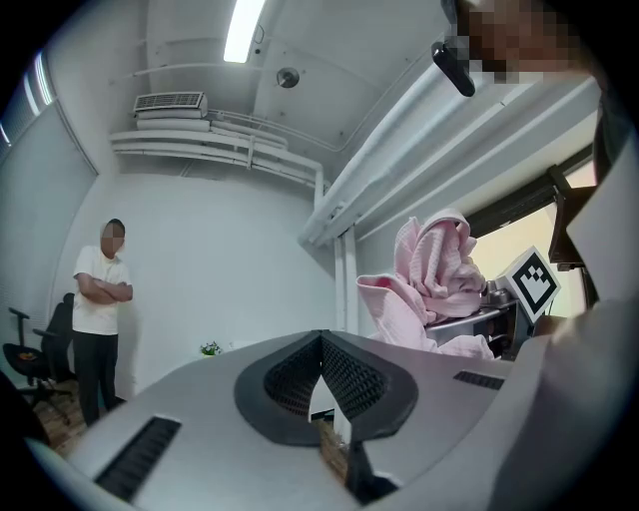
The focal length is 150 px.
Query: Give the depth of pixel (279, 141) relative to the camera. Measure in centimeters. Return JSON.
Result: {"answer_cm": 92.3}
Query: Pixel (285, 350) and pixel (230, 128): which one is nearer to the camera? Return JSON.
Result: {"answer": "pixel (285, 350)"}
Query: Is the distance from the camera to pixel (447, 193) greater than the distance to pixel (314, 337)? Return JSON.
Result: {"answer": true}
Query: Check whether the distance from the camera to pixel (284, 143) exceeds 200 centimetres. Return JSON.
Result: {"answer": false}
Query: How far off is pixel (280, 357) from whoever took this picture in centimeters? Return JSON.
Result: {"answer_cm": 6.7}
